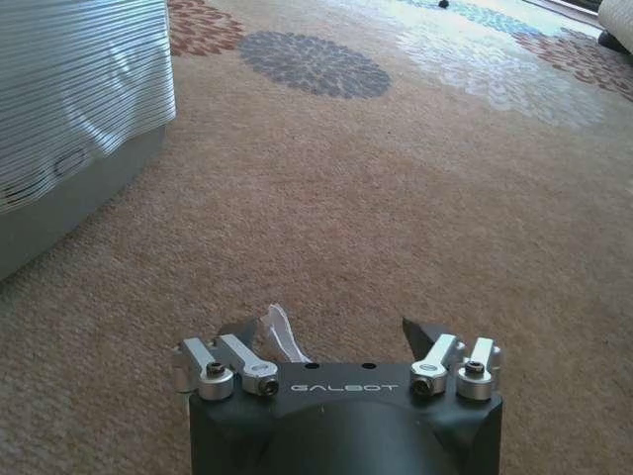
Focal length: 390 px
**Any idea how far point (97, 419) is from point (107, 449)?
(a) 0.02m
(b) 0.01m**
(a) 0.02m

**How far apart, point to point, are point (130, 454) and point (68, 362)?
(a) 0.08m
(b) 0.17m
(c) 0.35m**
(a) 0.08m

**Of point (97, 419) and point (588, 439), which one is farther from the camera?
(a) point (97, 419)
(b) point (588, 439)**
(b) point (588, 439)

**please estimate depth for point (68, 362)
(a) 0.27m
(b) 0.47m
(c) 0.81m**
(a) 0.27m

